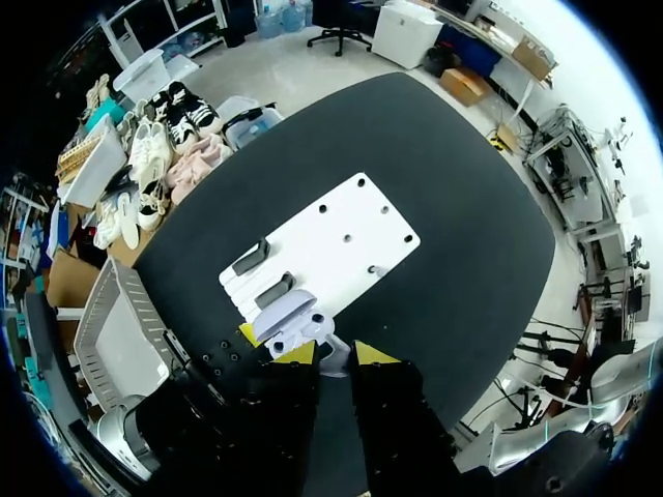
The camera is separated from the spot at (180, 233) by 33 cm.
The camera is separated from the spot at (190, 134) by 57 cm.
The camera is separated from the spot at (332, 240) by 33 cm.
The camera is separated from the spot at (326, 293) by 32 cm.
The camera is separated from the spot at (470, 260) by 36 cm.
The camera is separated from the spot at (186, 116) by 54 cm.
